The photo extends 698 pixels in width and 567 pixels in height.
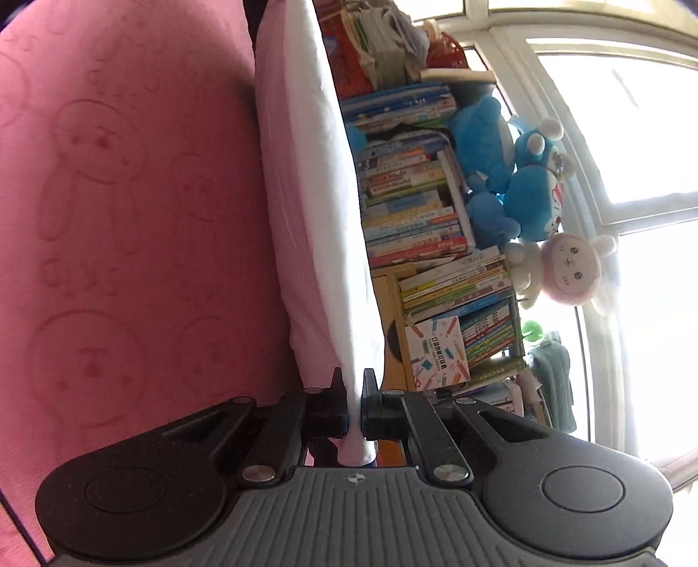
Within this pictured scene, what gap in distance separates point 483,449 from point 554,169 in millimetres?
657

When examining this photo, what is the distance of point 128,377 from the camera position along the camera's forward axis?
140mm

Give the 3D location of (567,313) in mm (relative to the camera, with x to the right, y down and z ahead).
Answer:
(469, 32, 626)

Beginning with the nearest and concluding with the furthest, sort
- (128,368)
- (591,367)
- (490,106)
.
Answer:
1. (128,368)
2. (490,106)
3. (591,367)

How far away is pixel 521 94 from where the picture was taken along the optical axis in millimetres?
680

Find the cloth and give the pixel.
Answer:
[313,196]

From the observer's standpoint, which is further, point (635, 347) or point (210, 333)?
point (635, 347)

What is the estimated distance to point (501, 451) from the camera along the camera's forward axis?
2.42 inches

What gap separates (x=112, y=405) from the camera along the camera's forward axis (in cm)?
12.4

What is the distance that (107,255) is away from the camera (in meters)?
0.139

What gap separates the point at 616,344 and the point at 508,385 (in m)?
0.339

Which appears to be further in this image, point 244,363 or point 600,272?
point 600,272

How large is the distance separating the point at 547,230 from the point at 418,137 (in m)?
0.306

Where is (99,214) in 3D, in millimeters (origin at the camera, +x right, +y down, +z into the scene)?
(-144, -47, 136)

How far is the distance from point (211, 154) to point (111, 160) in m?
0.116

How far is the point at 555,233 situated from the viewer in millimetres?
564

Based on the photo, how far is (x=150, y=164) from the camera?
0.177m

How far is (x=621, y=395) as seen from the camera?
0.563 m
